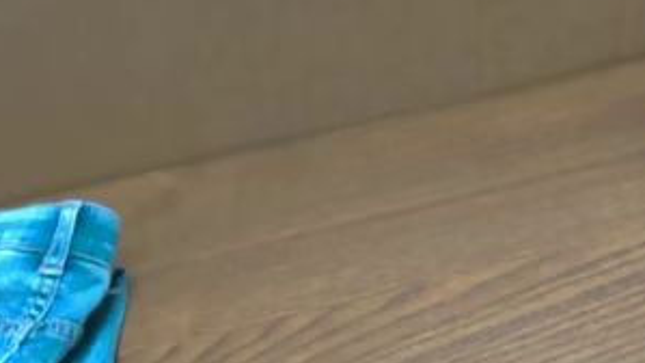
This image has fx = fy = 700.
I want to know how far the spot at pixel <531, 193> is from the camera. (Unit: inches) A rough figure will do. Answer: 19 in
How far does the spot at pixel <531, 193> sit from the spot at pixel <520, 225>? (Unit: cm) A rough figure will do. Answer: 4 cm
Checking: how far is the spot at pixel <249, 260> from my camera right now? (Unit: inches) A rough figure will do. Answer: 18 in
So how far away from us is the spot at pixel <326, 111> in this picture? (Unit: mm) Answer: 621 mm
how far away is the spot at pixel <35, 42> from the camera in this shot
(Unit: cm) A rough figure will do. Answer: 55 cm
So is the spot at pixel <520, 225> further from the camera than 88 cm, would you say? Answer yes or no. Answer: no
